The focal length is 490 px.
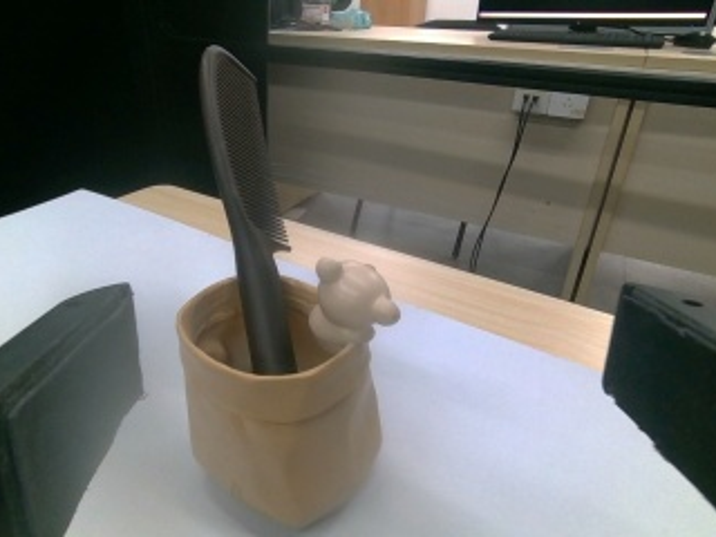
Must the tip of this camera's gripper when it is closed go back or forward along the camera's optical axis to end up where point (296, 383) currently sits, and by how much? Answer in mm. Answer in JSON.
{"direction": "forward", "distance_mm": 50}

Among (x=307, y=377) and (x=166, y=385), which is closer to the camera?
(x=307, y=377)

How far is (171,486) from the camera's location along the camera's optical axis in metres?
0.209

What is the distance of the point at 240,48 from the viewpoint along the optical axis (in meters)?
1.197

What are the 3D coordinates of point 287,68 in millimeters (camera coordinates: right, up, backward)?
(-227, 640, -1536)

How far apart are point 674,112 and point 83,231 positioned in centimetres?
124.6

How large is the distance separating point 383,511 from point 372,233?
1.851m

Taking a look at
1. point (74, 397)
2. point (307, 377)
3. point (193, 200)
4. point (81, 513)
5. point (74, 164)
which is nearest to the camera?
point (74, 397)

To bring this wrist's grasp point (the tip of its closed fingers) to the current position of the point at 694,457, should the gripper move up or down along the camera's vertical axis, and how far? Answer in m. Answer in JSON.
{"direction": "down", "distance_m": 0.022}

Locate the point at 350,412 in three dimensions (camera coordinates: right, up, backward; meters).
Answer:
(-0.003, -0.055, -0.185)

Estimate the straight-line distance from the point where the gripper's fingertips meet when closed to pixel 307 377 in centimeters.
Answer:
6.2

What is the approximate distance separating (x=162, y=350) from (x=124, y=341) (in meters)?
0.225

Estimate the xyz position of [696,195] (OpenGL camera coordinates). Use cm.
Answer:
(79.7, 17.2, -119.3)

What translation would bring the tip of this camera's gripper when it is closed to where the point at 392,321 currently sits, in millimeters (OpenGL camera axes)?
(11, -12, -60)

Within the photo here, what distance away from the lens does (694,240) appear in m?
1.236

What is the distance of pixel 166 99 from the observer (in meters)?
1.155

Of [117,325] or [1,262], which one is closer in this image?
[117,325]

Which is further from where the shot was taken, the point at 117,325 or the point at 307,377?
the point at 307,377

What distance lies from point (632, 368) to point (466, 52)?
1.234 m

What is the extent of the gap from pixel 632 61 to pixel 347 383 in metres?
1.131

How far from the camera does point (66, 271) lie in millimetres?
361

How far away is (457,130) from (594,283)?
2.176ft

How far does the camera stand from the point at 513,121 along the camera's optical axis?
4.260ft

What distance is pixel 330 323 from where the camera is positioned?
0.183 meters

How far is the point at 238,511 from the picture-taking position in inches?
7.91

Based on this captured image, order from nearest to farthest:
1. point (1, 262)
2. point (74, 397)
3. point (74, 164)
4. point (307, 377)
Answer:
point (74, 397), point (307, 377), point (1, 262), point (74, 164)

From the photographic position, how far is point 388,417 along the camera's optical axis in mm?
251
